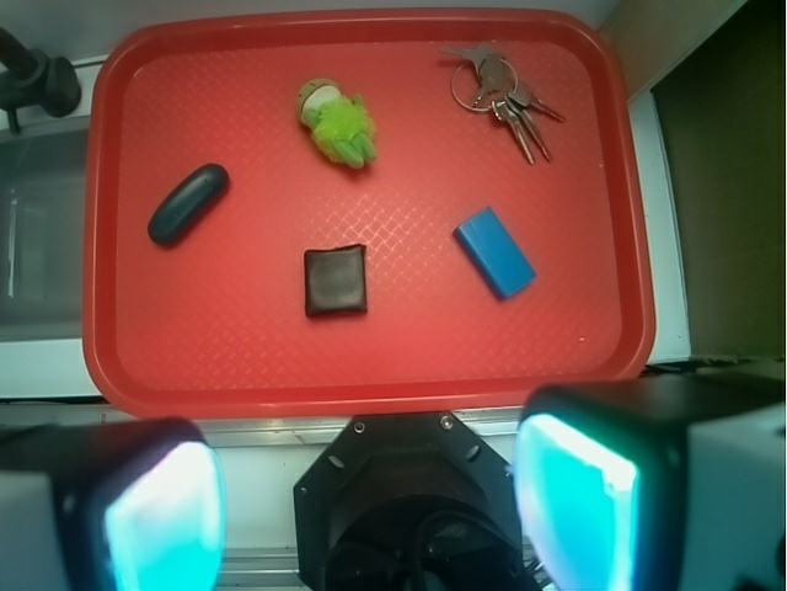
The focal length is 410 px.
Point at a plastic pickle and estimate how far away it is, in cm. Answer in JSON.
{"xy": [187, 205], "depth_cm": 27.6}
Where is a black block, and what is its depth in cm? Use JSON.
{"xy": [336, 281], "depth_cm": 27.7}
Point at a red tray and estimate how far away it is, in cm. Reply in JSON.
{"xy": [369, 382], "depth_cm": 28.5}
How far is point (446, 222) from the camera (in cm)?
29.6
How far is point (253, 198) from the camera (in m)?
0.294
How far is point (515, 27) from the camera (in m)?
0.302
